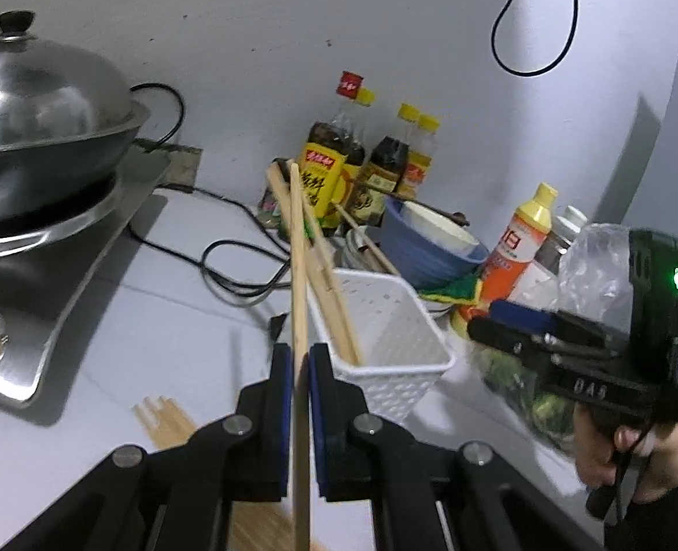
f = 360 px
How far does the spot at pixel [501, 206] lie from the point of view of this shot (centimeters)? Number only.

70.9

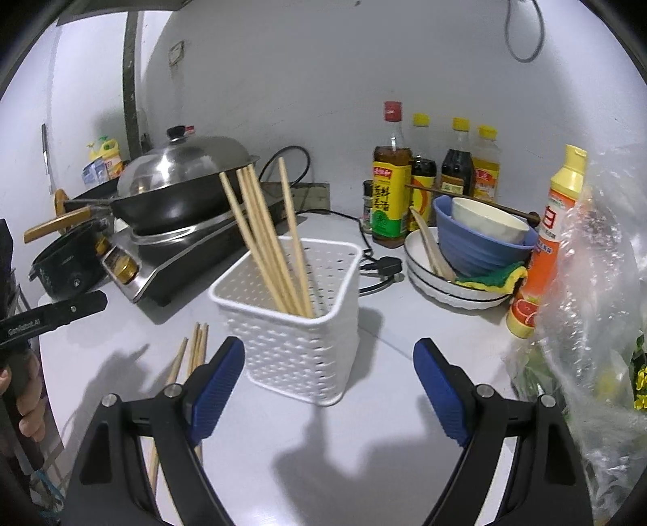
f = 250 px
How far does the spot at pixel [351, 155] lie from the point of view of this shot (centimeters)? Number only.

51.6

